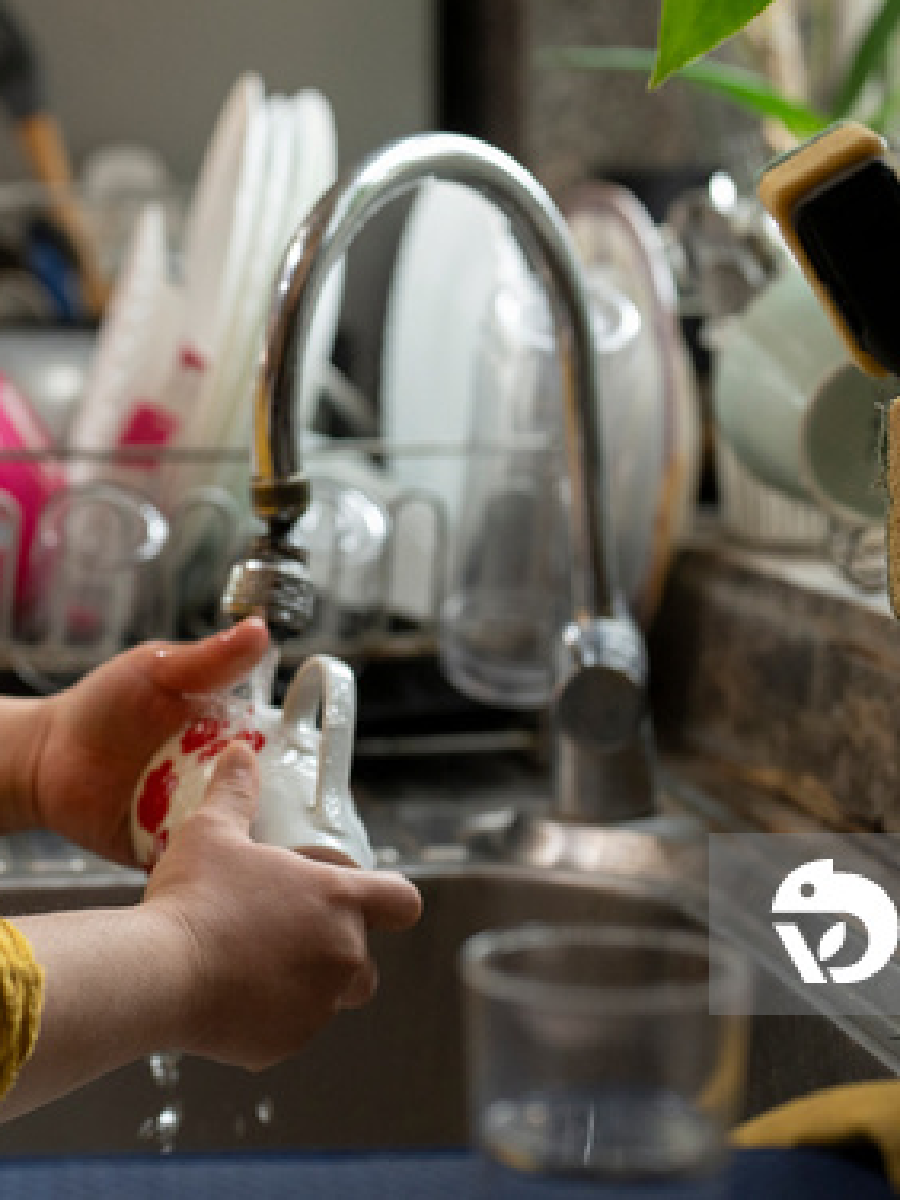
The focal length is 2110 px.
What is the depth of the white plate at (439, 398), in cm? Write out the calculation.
Edges: (492, 206), (391, 608)
Actual size ≈ 27.6 cm
Size in the image = √((492 − 391)² + (608 − 206)²) = 414 px
Distance = focal length × actual size ÷ size in the image = 2110 × 27.6 ÷ 414 = 140.7 cm
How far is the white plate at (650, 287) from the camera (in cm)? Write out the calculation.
Edges: (584, 178), (659, 605)
Actual size ≈ 26.2 cm
Size in the image = √((659 − 584)² + (605 − 178)²) = 434 px
Distance = focal length × actual size ÷ size in the image = 2110 × 26.2 ÷ 434 = 127.4 cm
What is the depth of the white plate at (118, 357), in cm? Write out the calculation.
Edges: (161, 205), (76, 479)
Actual size ≈ 18.0 cm
Size in the image = √((161 − 76)² + (479 − 205)²) = 287 px
Distance = focal length × actual size ÷ size in the image = 2110 × 18.0 ÷ 287 = 132.3 cm
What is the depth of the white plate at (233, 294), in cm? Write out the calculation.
Edges: (267, 97), (209, 450)
Actual size ≈ 20.8 cm
Size in the image = √((267 − 209)² + (450 − 97)²) = 358 px
Distance = focal length × actual size ÷ size in the image = 2110 × 20.8 ÷ 358 = 122.6 cm
